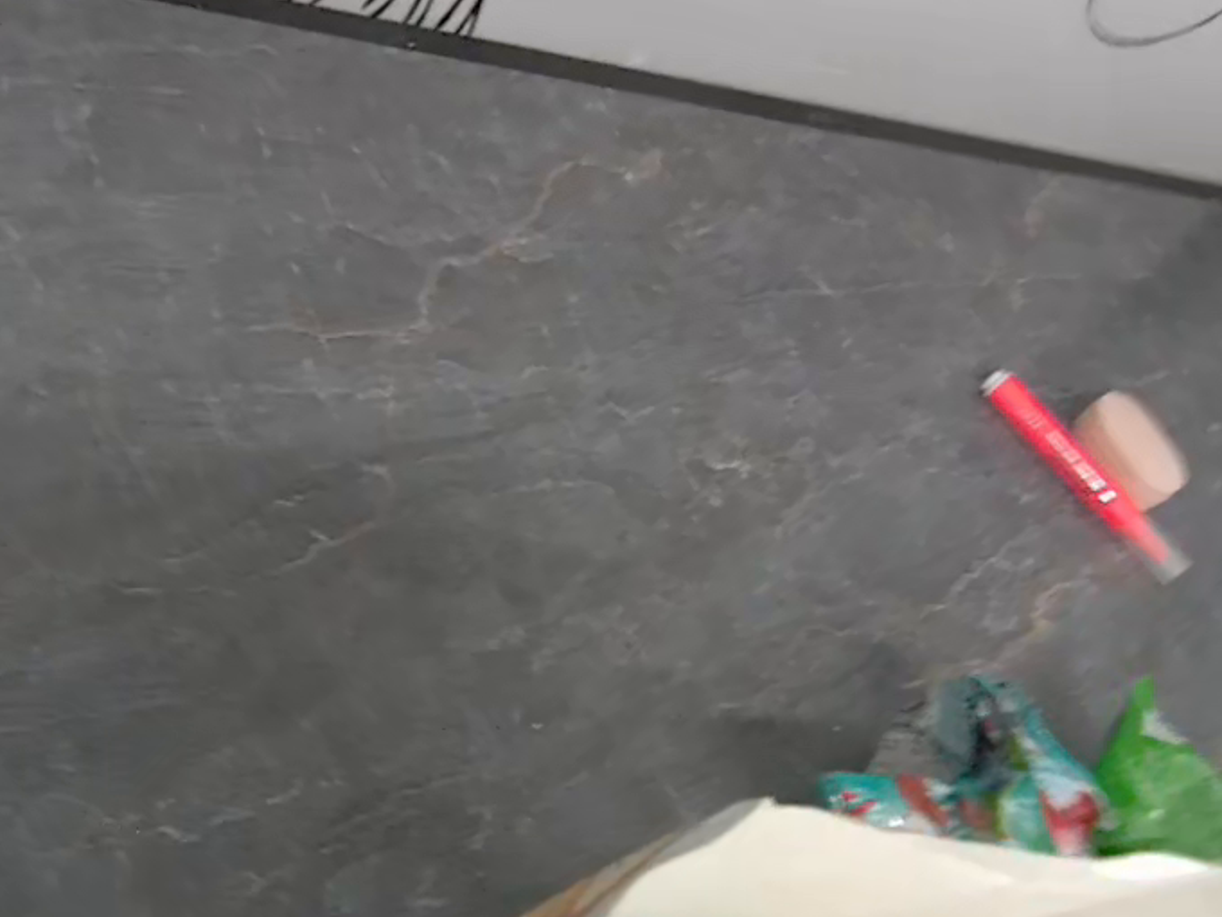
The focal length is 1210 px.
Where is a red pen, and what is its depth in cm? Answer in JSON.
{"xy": [1005, 387], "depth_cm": 63.6}
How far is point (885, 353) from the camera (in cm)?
62.9
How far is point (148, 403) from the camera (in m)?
0.460
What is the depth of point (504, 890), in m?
0.421
